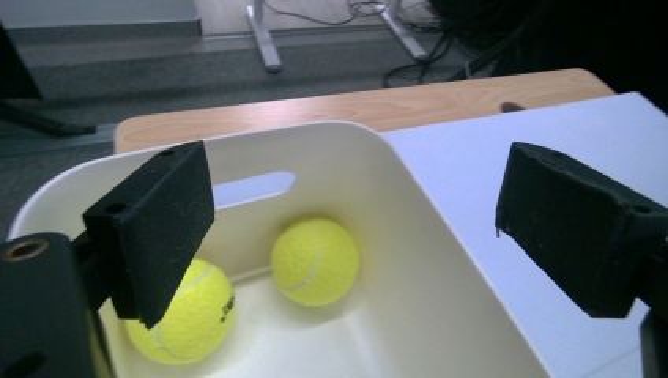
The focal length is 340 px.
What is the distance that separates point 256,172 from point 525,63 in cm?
160.6

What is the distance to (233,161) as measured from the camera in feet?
0.641

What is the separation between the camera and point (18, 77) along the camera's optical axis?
3.182 ft

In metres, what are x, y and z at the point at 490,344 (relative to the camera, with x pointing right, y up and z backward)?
(0.074, -0.073, -0.158)

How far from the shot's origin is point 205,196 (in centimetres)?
9.3

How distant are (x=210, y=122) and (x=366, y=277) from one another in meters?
0.254

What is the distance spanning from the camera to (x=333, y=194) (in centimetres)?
24.2

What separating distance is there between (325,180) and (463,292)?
4.32 inches

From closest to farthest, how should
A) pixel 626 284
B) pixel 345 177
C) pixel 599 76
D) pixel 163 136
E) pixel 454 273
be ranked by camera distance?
pixel 626 284 → pixel 454 273 → pixel 345 177 → pixel 163 136 → pixel 599 76

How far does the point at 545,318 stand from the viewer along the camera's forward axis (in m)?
0.303

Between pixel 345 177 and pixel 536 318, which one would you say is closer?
pixel 345 177

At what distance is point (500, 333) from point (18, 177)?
1354 millimetres

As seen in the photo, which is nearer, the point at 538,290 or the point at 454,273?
the point at 454,273

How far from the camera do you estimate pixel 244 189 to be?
32.0 cm

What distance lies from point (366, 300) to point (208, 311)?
0.119m

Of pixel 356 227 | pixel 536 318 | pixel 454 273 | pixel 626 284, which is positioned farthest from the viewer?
pixel 536 318

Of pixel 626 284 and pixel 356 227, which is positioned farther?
pixel 356 227

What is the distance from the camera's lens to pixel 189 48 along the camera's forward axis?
150.2 centimetres

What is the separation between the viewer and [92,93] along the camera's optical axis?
4.117 feet

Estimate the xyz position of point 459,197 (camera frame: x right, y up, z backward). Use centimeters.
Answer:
(13.8, -1.0, -37.1)

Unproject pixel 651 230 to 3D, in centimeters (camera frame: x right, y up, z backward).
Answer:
(5.7, -0.8, -6.1)

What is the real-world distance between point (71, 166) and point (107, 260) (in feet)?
4.227

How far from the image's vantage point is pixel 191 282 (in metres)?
0.219
